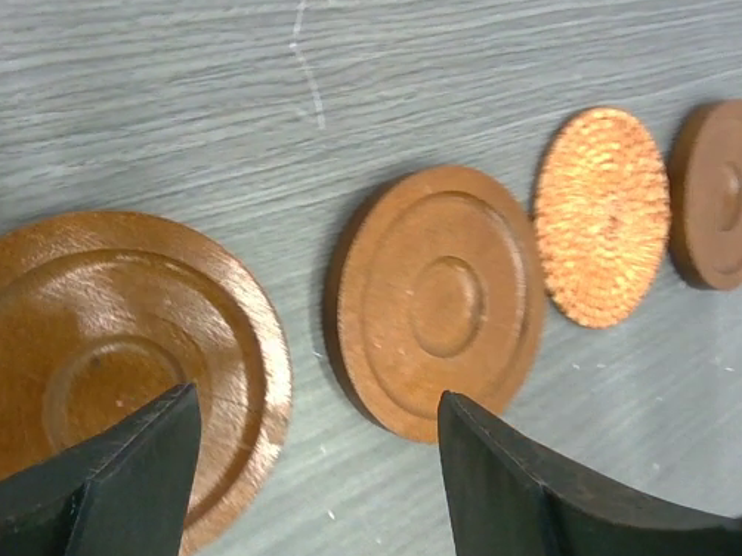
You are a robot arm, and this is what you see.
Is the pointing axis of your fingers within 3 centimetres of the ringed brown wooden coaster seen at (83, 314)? Nope.
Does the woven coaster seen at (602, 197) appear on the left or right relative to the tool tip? Right.
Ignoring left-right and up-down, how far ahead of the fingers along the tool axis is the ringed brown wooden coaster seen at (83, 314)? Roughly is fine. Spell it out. Two centimetres.
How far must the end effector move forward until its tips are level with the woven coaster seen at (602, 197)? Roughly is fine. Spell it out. Fifteen centimetres.
